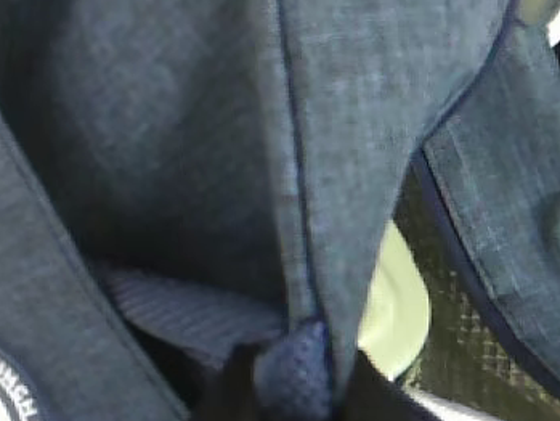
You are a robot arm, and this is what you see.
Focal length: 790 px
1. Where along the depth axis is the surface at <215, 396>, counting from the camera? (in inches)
~4 inches.
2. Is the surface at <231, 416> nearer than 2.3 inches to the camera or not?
Nope.
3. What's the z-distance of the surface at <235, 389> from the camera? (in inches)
~4 inches.
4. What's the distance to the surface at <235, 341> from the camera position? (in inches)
~4 inches.
